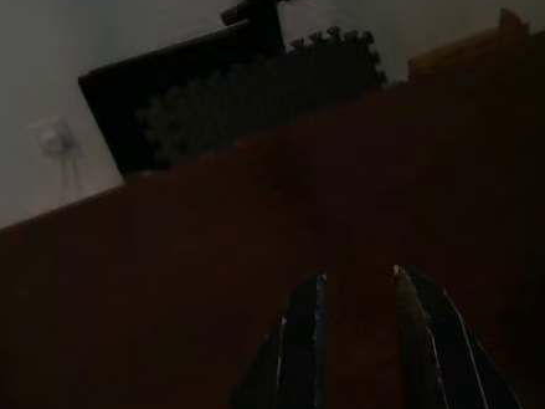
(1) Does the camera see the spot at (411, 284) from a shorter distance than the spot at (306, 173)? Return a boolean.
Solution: true
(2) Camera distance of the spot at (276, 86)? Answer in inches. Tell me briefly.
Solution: About 42.1 inches.
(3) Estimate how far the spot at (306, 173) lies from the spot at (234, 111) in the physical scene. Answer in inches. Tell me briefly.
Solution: I'd say 26.7 inches.
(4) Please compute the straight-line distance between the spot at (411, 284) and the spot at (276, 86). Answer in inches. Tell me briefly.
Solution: That's roughly 39.9 inches.
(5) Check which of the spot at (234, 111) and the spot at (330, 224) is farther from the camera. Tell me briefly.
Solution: That's the spot at (234, 111).
